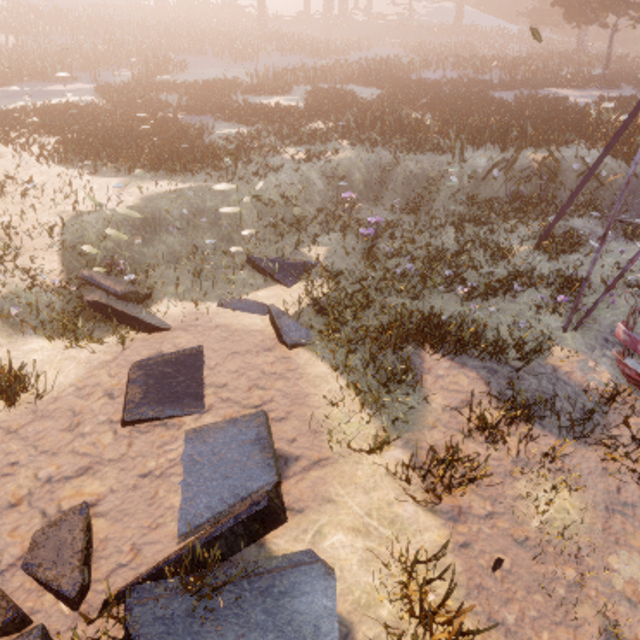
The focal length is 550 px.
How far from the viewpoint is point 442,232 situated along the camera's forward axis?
12.7 metres

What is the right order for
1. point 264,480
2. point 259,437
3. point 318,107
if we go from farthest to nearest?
point 318,107 > point 259,437 > point 264,480

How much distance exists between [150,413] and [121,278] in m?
4.14

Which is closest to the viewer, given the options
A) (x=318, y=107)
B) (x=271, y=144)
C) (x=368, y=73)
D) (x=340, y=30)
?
(x=271, y=144)

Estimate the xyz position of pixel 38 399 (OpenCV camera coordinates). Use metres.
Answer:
(-3.86, 1.03, 8.26)

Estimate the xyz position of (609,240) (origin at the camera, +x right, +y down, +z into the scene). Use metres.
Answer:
(7.17, -1.98, 12.87)

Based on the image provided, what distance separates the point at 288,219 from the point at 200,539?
30.5 ft

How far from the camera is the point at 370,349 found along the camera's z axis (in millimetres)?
8906

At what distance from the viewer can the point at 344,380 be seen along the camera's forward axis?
849cm

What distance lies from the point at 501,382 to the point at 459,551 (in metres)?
3.04

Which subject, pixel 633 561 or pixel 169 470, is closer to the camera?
pixel 633 561

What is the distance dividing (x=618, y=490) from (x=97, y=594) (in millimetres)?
5874

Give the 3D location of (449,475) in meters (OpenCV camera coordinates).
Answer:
(1.59, 1.83, 6.82)

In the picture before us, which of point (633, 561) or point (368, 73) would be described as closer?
point (633, 561)

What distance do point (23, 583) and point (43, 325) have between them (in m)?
5.01

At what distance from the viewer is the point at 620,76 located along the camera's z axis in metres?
32.5

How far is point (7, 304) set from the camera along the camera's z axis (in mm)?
9925

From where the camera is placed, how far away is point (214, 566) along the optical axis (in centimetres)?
570

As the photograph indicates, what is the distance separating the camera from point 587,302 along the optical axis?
33.1 ft

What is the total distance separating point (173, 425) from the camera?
7785 millimetres

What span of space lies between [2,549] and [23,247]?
6.47 meters

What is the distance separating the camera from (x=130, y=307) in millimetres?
10114

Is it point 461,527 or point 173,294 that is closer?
point 461,527
